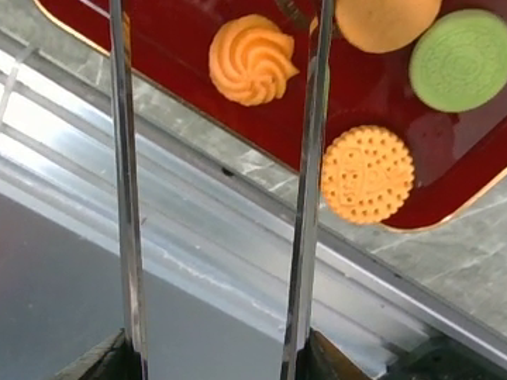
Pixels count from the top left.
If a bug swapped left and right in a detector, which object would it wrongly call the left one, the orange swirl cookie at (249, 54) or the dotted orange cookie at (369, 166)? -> the dotted orange cookie
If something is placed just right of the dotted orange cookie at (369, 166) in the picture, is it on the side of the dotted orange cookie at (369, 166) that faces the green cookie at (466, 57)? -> yes
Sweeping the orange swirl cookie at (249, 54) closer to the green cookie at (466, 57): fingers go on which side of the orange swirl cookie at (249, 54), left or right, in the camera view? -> left
